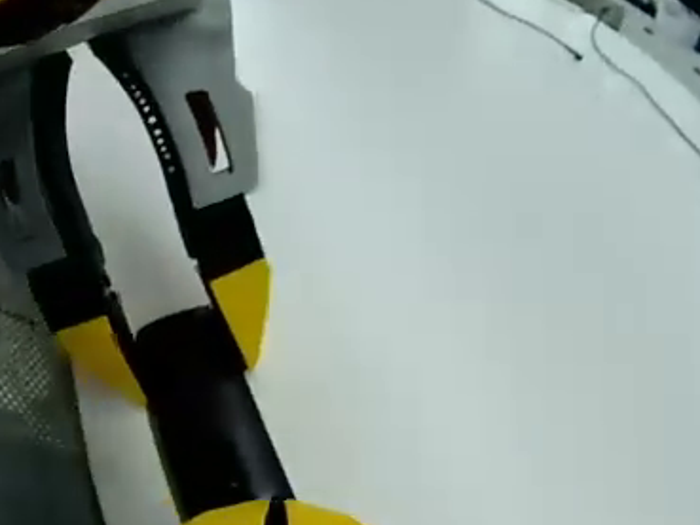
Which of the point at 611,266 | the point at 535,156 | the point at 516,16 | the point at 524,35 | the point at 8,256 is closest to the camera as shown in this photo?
the point at 8,256

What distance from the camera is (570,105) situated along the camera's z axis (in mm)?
343

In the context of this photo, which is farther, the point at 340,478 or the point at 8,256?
the point at 340,478

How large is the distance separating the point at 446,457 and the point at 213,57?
15.6cm

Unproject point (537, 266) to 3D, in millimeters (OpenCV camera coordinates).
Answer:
(104, 0, 204)

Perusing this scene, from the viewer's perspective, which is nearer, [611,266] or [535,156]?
[611,266]

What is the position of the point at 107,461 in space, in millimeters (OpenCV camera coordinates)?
(-91, 76, 119)

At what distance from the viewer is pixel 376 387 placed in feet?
0.504

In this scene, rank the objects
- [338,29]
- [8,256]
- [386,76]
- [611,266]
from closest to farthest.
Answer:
[8,256]
[611,266]
[386,76]
[338,29]

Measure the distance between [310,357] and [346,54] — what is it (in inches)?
11.23

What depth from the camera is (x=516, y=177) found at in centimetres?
24.8

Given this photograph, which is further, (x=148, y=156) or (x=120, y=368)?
(x=148, y=156)

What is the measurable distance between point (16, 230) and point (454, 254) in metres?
0.185

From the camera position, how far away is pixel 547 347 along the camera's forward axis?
0.175 meters

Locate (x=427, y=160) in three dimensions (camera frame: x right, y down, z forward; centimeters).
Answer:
(5.0, -6.4, 24.3)

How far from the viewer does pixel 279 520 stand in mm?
87

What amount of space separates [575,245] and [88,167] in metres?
0.308

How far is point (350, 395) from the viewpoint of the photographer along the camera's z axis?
15.0 cm

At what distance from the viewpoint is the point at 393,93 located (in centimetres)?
29.0

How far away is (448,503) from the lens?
0.129 metres

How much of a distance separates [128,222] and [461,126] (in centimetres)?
23.0

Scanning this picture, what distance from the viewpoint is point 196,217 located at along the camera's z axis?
0.358 ft

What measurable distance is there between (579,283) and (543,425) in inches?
3.50
